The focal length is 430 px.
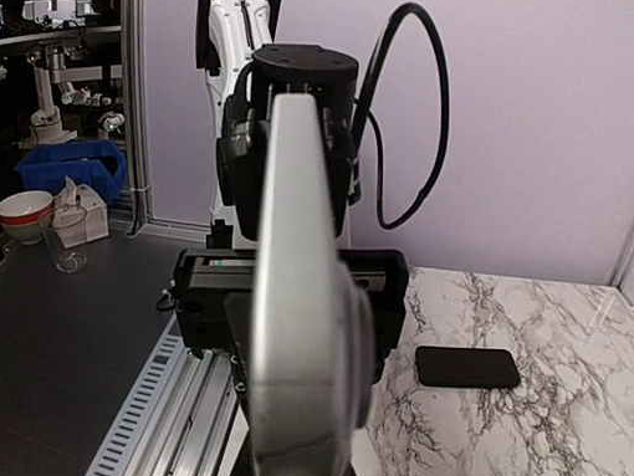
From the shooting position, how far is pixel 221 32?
0.380 meters

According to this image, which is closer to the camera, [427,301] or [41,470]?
[41,470]

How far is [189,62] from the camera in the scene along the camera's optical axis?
667 millimetres

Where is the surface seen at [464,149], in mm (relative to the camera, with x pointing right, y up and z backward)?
(258, 151, -708)

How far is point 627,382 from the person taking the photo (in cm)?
52.6

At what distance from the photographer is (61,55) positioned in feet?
2.372

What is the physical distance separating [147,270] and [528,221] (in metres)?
0.704

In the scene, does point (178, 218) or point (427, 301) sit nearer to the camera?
point (427, 301)

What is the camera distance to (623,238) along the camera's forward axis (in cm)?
77.0

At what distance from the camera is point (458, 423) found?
0.468 metres

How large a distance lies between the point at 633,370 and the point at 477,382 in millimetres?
306

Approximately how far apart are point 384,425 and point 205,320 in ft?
1.180

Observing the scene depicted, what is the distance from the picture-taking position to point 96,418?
1.353 ft

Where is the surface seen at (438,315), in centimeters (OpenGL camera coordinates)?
(19.2, -12.2, -65.4)

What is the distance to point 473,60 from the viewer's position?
63.2 cm

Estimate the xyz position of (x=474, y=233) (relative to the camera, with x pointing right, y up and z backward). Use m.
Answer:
(0.300, 0.008, -0.782)

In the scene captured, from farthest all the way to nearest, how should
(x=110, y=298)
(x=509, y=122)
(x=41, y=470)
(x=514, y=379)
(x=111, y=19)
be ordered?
(x=111, y=19), (x=509, y=122), (x=110, y=298), (x=514, y=379), (x=41, y=470)

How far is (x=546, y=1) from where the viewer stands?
0.571 meters

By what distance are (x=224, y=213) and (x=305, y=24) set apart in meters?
0.340

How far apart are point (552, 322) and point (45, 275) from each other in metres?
0.864

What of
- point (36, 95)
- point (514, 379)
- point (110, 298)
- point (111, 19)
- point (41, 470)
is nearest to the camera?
point (41, 470)

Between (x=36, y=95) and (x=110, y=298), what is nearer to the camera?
(x=110, y=298)

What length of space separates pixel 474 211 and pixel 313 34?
1.392 feet
